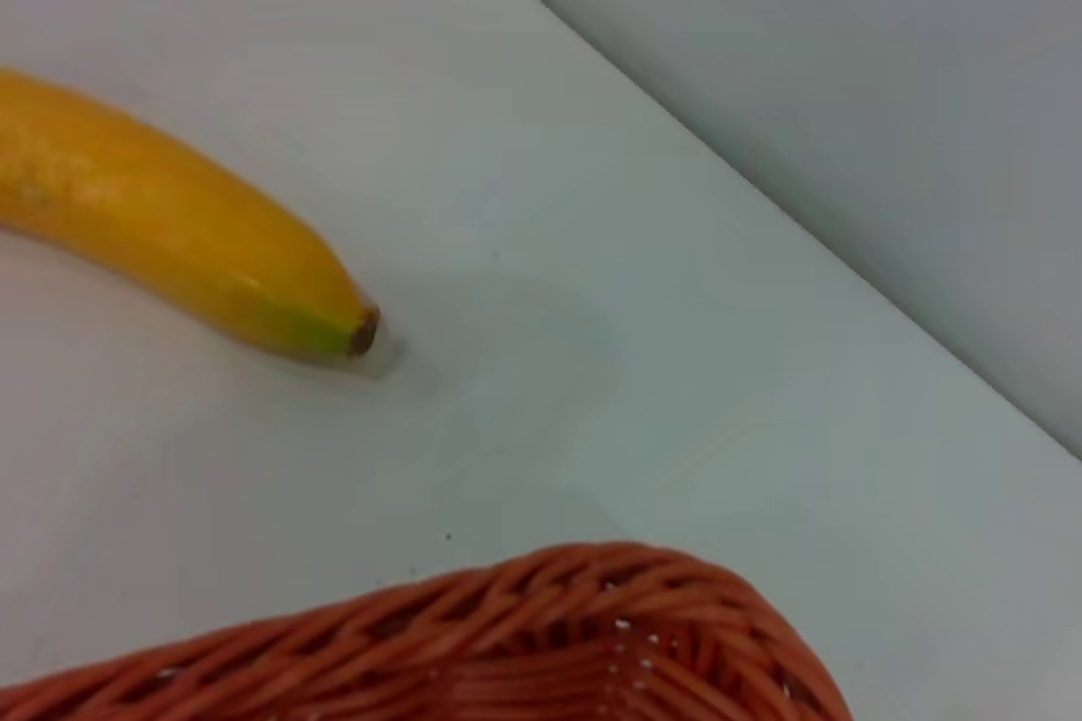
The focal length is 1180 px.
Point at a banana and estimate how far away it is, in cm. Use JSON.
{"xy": [98, 185], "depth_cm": 28.7}
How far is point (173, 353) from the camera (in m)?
0.305
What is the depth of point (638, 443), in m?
0.316
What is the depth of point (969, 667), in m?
0.298
